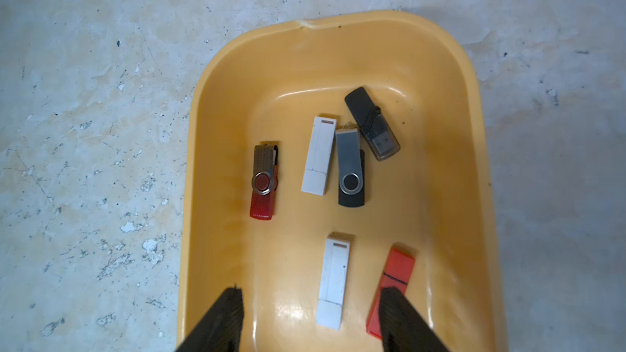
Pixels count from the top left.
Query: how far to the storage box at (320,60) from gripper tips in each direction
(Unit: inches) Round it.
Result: Right by 0 in, up by 2 in and forward by 5 in.
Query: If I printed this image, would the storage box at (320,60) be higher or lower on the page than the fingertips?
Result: Higher.
